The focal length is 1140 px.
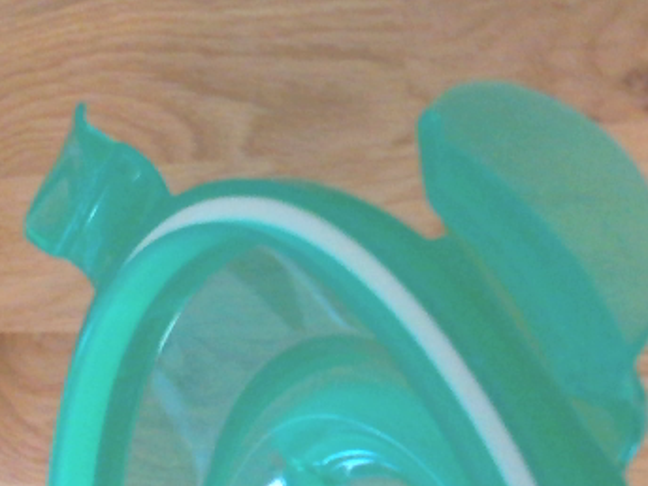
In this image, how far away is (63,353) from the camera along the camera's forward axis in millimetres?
365

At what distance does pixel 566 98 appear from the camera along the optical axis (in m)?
0.270

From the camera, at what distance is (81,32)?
1.169ft

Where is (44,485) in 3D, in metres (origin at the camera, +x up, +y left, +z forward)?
(-0.078, 0.090, 0.371)

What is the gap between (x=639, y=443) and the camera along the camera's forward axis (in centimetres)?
26.2

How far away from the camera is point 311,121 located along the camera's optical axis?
1.018 ft

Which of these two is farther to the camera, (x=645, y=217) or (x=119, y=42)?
(x=119, y=42)

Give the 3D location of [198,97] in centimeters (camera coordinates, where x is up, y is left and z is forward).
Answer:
(4.2, 3.6, 33.2)

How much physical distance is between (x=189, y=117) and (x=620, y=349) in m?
0.143

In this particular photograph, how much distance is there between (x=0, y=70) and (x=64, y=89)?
1.15 inches

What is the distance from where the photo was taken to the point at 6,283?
1.239 ft

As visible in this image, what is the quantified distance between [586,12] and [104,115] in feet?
0.508

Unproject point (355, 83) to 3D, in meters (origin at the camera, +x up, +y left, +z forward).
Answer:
(0.042, -0.008, 0.302)

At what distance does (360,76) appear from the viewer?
0.301 metres

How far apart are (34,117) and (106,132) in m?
0.031

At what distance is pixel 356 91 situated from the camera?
0.302 metres

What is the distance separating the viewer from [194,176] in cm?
33.4

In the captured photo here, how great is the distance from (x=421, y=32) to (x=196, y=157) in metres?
0.080

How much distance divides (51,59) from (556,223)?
0.176 m
